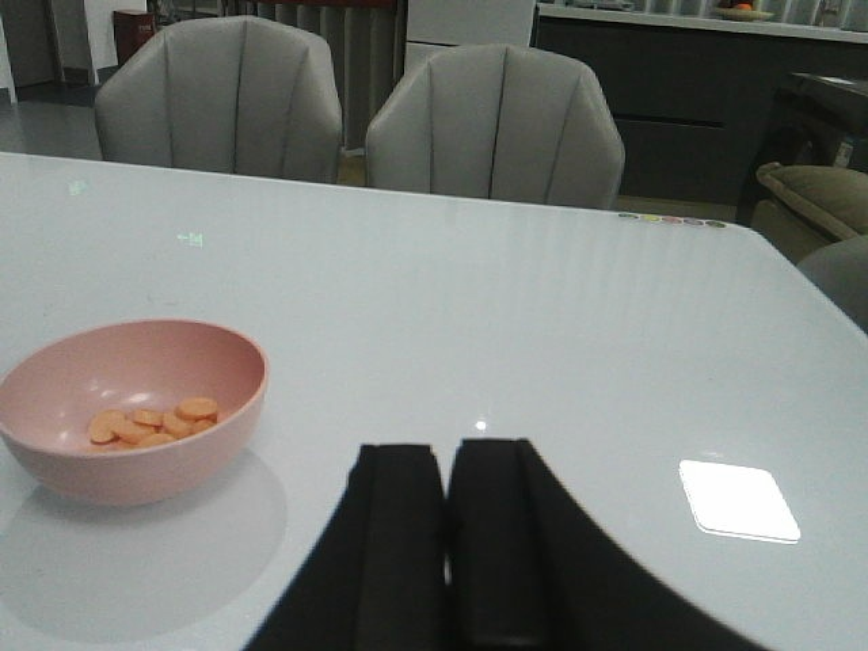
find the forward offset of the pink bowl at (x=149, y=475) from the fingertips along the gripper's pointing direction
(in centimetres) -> 16.5 centimetres
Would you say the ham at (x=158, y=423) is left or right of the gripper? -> left
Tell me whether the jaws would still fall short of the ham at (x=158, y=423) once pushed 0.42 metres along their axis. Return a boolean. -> false
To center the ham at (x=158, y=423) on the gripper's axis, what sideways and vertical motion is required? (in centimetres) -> 16.4 centimetres left and 12.9 centimetres down
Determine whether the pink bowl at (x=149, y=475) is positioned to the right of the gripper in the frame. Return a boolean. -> false
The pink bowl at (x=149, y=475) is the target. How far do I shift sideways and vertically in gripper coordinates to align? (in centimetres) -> 13.4 centimetres left and 11.0 centimetres down
